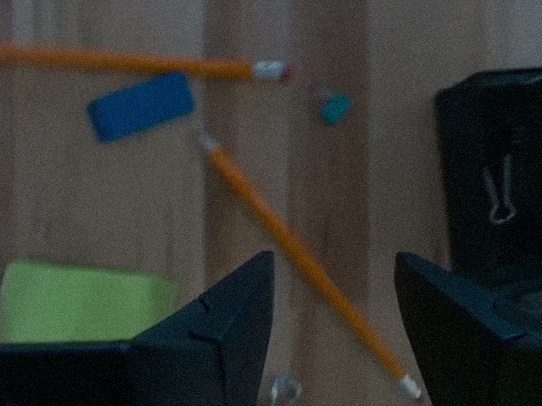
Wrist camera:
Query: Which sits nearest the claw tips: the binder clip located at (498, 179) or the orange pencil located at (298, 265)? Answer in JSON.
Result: {"answer": "orange pencil"}
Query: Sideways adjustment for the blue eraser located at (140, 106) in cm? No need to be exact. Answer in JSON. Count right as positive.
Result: {"right_cm": -9}
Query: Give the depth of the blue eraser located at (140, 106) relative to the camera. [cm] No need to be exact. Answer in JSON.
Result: {"answer_cm": 17}
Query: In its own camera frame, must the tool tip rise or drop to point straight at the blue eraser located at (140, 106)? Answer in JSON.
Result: {"answer": "up"}
